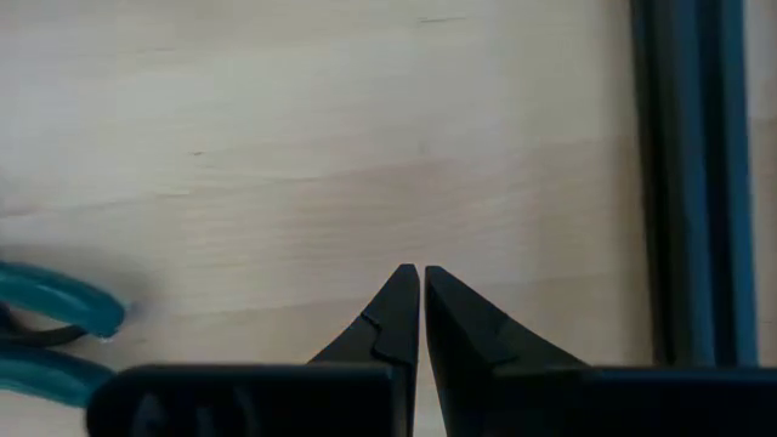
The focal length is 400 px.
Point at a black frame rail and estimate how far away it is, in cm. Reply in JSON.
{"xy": [688, 30], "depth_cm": 11.4}
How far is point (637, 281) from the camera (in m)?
0.138
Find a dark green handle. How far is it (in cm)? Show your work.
Pixel: (44, 374)
Edge pixels: (47, 398), (57, 354)
Size in the image = sqrt((57 - 47)^2 + (398 - 354)^2) = 45 px
Physical size: about 1.6 cm
Depth = focal length * physical size / size in the image = 400 * 1.6 / 45 = 14.2 cm
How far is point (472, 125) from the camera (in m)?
0.137
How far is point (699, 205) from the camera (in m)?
0.120
